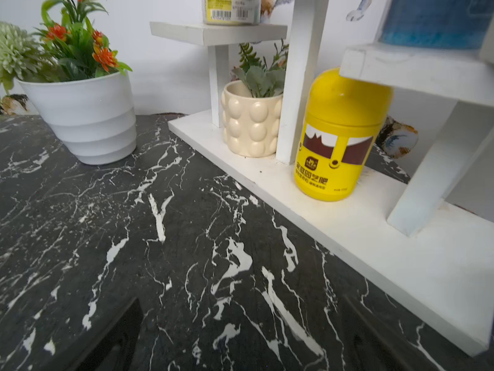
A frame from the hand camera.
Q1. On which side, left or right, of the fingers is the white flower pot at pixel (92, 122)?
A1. left

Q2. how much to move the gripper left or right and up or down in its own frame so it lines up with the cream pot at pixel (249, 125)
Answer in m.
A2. 0.012 to the right, then 0.032 up

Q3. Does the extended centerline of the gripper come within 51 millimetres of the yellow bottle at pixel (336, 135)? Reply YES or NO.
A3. NO

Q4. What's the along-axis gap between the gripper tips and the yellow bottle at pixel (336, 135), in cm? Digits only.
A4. 12.9

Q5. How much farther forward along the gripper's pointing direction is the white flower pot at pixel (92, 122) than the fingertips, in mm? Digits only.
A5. 220

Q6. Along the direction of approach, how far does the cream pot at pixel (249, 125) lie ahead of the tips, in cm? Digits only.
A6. 22.7

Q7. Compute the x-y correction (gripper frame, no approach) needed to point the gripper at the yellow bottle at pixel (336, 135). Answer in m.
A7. 0.087 to the right, then 0.043 up

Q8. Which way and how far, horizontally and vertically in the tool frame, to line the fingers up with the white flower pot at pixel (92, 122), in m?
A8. 0.198 to the left, then 0.037 up

